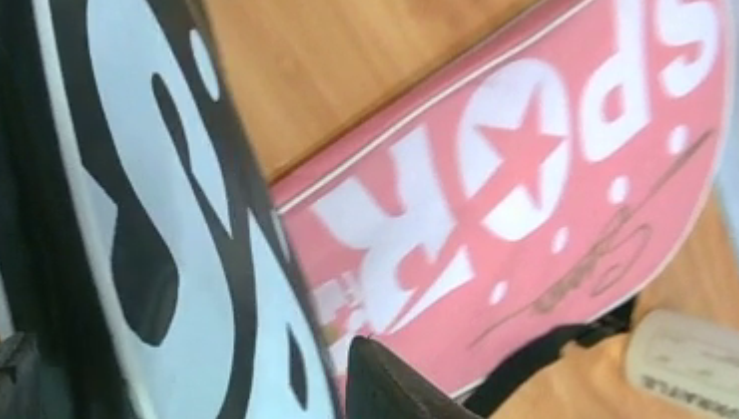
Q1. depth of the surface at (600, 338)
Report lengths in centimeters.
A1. The camera is 65 centimeters from the surface at (600, 338).

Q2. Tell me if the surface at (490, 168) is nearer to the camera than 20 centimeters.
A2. no

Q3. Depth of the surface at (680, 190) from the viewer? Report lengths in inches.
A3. Close to 27 inches.

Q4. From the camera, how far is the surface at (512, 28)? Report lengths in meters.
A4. Looks like 0.53 meters.

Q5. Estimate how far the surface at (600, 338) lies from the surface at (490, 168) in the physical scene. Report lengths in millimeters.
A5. 204 millimeters or so.

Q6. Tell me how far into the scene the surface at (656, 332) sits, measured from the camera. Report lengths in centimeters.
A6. Around 73 centimeters.

